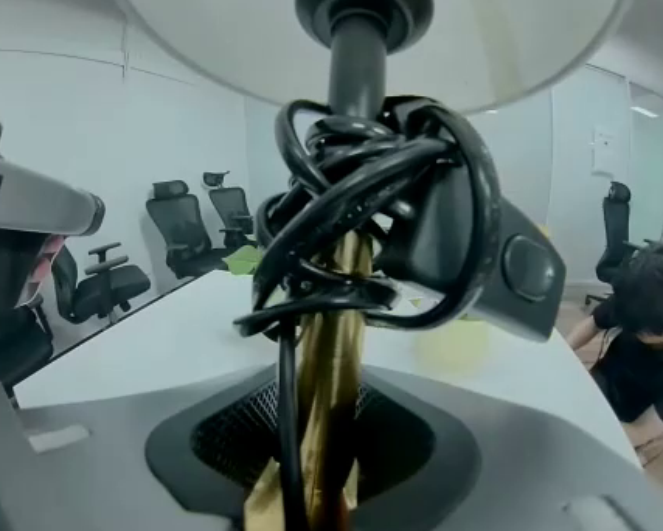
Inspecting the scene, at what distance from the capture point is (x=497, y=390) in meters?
0.250

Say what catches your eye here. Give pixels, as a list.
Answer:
- bunched black cord (364, 210)

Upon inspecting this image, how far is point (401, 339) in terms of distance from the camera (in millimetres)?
365

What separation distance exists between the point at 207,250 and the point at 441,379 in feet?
6.678

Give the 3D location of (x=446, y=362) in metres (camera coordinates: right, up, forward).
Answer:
(0.166, -0.141, 0.311)

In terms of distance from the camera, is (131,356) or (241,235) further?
(241,235)

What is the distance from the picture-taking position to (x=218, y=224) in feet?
7.647

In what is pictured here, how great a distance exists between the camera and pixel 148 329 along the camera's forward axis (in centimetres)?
37.6

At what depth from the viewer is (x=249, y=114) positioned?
2.212m

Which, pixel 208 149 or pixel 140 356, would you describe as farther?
pixel 208 149

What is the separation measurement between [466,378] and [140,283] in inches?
58.23

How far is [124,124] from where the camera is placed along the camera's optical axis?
4.083 feet

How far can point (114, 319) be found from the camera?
43.80 inches

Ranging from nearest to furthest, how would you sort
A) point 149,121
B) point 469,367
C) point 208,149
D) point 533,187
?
1. point 469,367
2. point 149,121
3. point 533,187
4. point 208,149

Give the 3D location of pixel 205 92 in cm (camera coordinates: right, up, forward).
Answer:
(-129.8, 178.4, 188.6)

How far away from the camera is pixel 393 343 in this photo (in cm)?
35.6

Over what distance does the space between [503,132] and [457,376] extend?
2.321m

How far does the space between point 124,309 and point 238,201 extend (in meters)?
1.509
